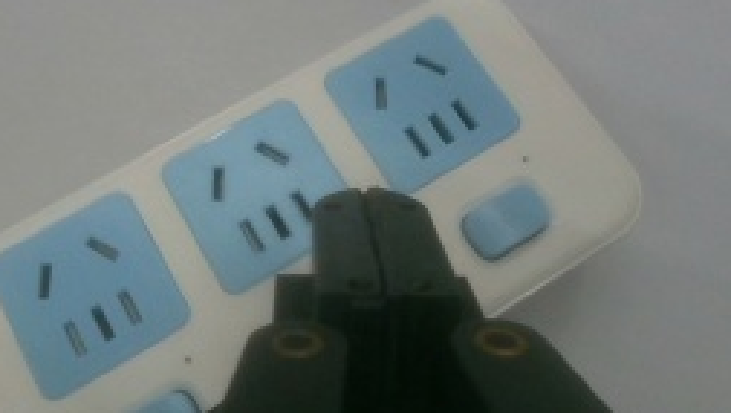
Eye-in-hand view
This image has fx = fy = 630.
Question: How far apart are the spot at pixel (30, 24) and the spot at pixel (616, 264) in real space, point to point?
Answer: 17.7 cm

Question: Quick one: the spot at pixel (431, 206) or the spot at pixel (30, 24), which is farther out from the camera?
Answer: the spot at pixel (30, 24)

Question: Which of the two, the spot at pixel (729, 88) or the spot at pixel (443, 47), is further from the camera?
Answer: the spot at pixel (729, 88)

